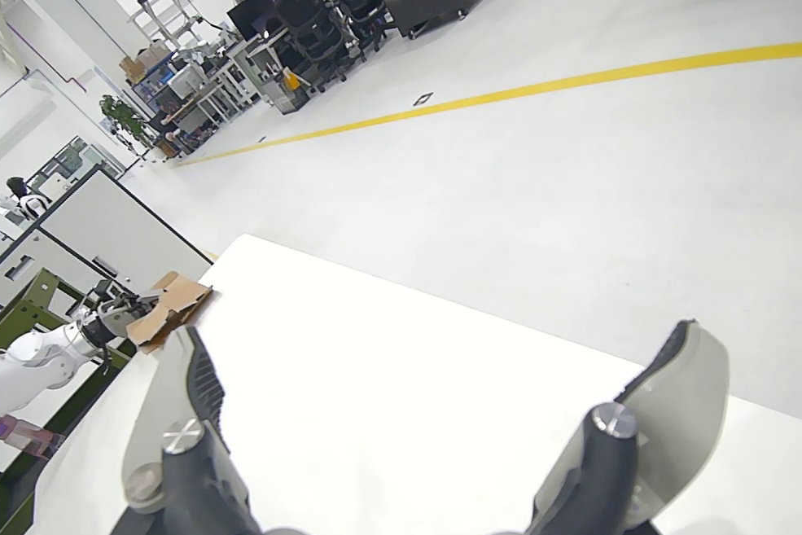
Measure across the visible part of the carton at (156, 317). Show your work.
True size ≈ 14.7 cm
Endpoints: (132, 342), (193, 281)
Apparent size = √((193 − 132)² + (342 − 281)²) = 86 px
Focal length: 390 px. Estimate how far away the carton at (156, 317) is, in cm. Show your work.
Distance = focal length × true size ÷ apparent size = 390 × 14.7 ÷ 86 = 66.7 cm
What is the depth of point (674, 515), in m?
0.186
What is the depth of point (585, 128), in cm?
144.7
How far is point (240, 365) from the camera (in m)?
0.500
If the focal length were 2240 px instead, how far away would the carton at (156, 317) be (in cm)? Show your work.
Distance = focal length × true size ÷ apparent size = 2240 × 14.7 ÷ 86 = 382.9 cm
